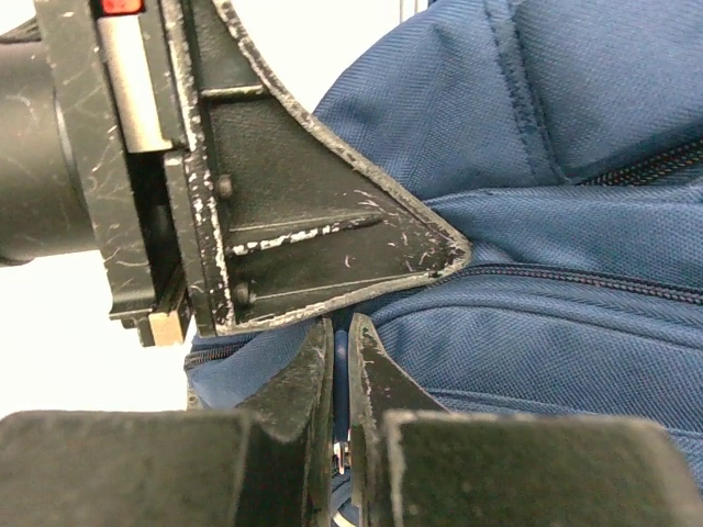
What's the depth of the bag near column 621, row 331 in this frame? Give it in m. Digits only. 0.128
Let me know the depth of the surface at column 422, row 406. Give it in m. Digits only. 0.081
distance camera the surface at column 613, row 385
Give it in m. Digits only. 0.129
Estimate the camera's range to the surface at column 679, row 223. Give it in m. Digits only. 0.121
